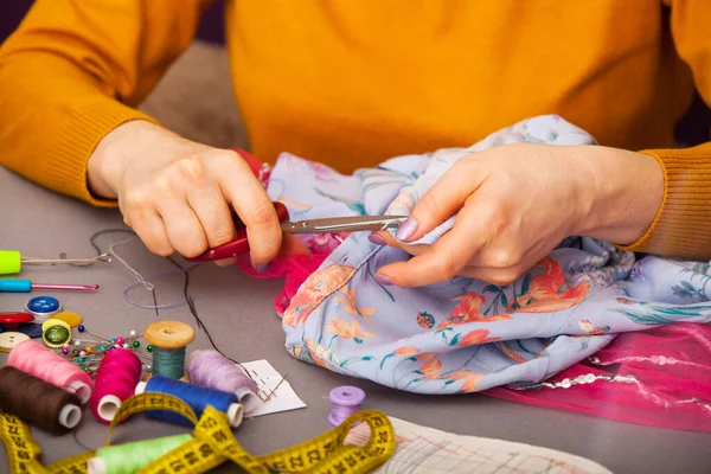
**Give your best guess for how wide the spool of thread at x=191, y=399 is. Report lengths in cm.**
~2.1 cm

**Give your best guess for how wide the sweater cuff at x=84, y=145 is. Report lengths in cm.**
~7.3 cm

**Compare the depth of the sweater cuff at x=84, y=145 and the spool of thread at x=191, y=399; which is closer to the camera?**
The spool of thread

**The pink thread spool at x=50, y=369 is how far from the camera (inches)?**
~26.8 in

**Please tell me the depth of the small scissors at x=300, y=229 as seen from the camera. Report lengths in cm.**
~77.1 cm

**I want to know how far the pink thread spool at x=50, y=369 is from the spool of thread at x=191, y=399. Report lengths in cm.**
~8.1 cm

